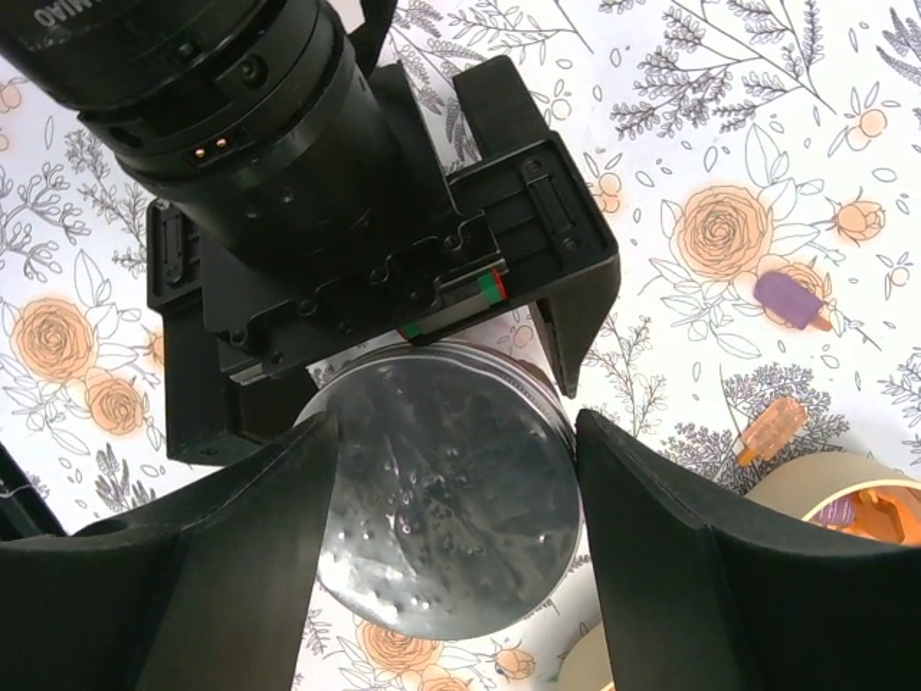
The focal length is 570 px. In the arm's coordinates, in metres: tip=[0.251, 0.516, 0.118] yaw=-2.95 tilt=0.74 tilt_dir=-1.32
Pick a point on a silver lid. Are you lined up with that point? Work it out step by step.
Silver lid: pixel (452, 526)
Spot straight below the gripper: (455, 424)
Offset right in the image ≈ 0.000 m
Offset up in the image ≈ -0.028 m
Image right, in the arm's axes = (cos(yaw), sin(yaw)) = (cos(-2.95), sin(-2.95)) = (-0.982, -0.190)
Image up, in the arm's axes = (-sin(yaw), cos(yaw)) = (0.190, -0.982)
Move = offset right × image right + offset up × image up = 0.000 × (-0.982, -0.190) + (-0.028) × (0.190, -0.982) = (-0.005, 0.027) m
New position = tip + move = (0.251, 0.516) + (-0.005, 0.027) = (0.246, 0.543) m
Distance to move = √((-0.005)² + 0.027²) = 0.027 m
Lined up (within 0.02 m)? 0.027 ≥ 0.02, so no
